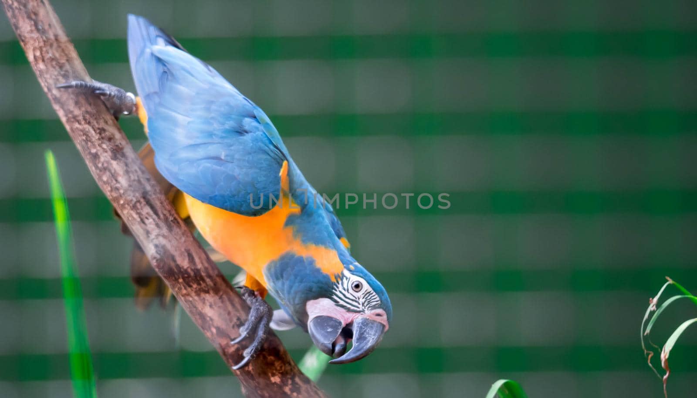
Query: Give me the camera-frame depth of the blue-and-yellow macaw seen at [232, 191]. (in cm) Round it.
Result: about 84 centimeters
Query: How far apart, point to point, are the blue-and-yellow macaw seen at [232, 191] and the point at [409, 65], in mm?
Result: about 266 millimeters
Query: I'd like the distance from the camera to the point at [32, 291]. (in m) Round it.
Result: about 0.98 meters
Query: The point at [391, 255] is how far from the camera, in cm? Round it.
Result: about 100 centimeters
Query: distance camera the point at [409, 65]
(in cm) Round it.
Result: about 95 centimeters
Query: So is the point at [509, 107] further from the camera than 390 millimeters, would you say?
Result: yes
